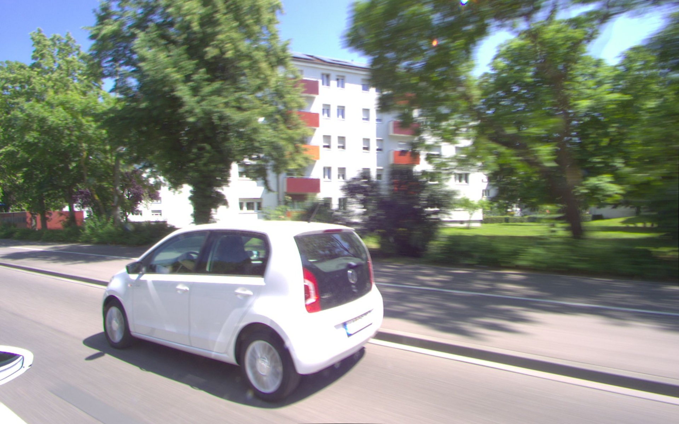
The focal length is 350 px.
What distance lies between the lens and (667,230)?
21.9 ft

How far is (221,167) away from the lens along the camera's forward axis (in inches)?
572

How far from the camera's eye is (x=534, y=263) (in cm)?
796

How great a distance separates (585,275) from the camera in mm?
7404

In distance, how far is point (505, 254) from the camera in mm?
8257

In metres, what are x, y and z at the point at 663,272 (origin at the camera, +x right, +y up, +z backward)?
(6.26, -1.02, -6.72)

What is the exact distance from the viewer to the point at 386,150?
33025 mm

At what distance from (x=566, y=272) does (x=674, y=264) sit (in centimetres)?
178

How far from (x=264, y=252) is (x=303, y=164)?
12.4 m

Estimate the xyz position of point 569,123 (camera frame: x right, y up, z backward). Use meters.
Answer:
(5.00, 1.98, -7.57)

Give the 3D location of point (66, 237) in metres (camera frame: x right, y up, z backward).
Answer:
(-16.46, -1.10, -20.89)

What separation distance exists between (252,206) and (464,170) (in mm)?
19939

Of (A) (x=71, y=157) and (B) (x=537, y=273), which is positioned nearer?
(B) (x=537, y=273)

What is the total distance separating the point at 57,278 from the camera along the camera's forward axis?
9213 millimetres

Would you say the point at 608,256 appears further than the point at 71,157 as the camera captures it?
No

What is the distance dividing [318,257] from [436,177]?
1093 cm

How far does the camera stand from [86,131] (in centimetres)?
2224

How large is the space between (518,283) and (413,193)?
4824mm

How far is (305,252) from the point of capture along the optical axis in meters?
2.79

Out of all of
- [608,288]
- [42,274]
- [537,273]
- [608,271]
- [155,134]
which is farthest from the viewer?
[155,134]

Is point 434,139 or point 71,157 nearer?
point 434,139

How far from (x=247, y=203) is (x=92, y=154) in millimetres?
13489

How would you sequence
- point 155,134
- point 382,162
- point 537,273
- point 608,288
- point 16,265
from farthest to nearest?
point 382,162, point 155,134, point 16,265, point 537,273, point 608,288
